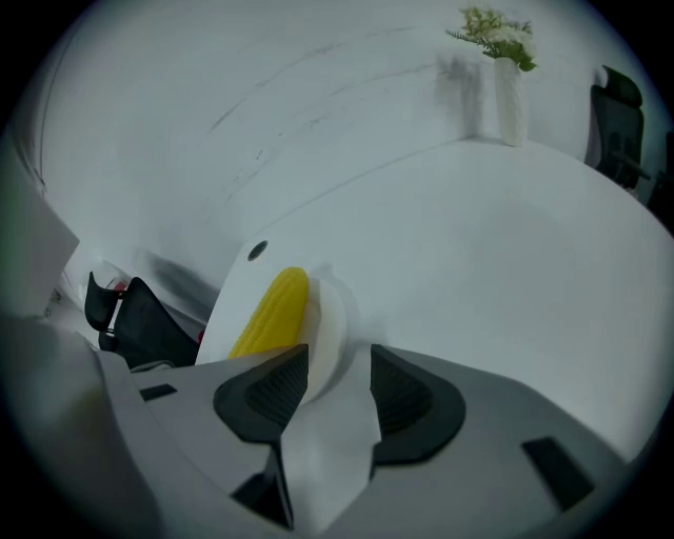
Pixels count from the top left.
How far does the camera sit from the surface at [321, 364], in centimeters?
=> around 15 cm
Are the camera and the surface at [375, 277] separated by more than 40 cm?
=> no
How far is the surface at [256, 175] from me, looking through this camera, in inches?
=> around 14 in
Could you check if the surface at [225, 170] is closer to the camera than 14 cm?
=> no
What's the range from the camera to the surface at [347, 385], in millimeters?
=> around 124 mm
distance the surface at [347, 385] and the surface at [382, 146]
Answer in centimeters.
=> around 47 cm
